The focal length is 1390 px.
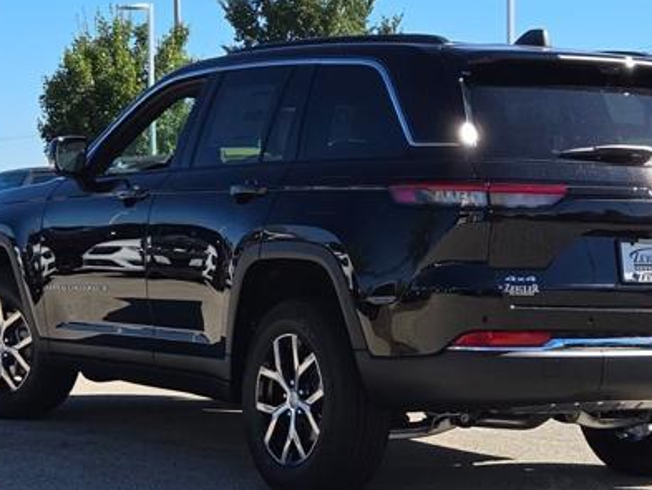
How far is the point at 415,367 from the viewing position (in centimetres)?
525

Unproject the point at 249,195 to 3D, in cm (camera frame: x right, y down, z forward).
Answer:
(-33, -22, 612)

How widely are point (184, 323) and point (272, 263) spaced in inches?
30.1

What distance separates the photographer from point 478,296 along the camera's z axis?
5.17 m

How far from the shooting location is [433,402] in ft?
17.3

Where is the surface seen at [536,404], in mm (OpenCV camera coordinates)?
(806, 610, 5295)

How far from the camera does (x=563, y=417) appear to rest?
221 inches

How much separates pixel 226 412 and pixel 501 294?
374 cm

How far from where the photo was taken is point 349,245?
18.0ft

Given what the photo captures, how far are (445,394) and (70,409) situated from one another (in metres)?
4.09

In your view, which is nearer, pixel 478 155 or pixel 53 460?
pixel 478 155

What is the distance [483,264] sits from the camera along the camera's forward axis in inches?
204

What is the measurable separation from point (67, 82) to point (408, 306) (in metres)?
37.8

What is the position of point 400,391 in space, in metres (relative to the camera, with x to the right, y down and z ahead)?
(0.28, 0.56, 5.30)

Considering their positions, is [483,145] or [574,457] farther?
[574,457]

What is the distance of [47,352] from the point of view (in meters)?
7.71

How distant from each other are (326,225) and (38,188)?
2870 mm

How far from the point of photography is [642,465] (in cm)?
648

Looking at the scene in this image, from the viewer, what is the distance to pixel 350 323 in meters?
5.46

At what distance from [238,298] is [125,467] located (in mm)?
1153

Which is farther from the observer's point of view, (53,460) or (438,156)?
(53,460)
